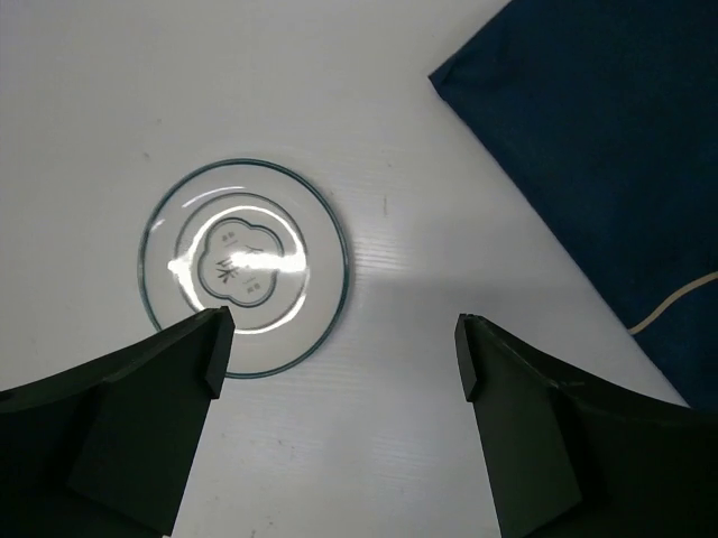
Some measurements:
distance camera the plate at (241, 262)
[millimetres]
375 millimetres
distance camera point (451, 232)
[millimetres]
353 millimetres
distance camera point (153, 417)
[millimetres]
101 millimetres
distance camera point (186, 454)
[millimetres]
121 millimetres
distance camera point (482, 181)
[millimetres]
349 millimetres
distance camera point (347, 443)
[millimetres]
369 millimetres
